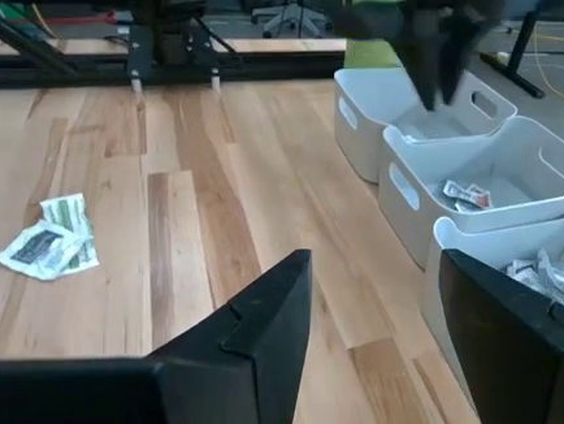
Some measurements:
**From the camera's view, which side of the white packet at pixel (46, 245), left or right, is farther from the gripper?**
Left

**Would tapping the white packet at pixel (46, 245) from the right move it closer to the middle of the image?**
No

